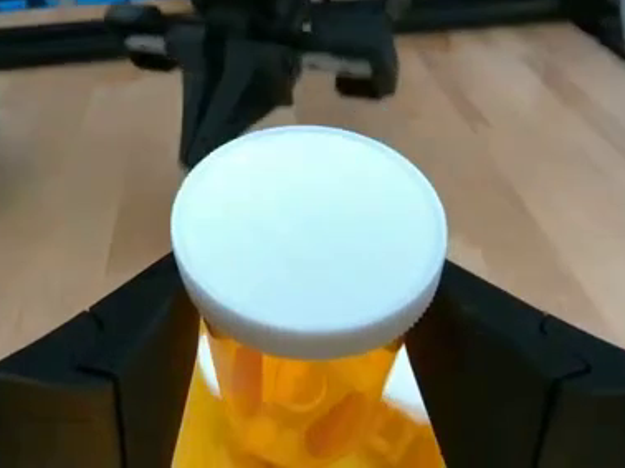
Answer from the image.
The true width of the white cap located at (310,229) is 4.0 cm.
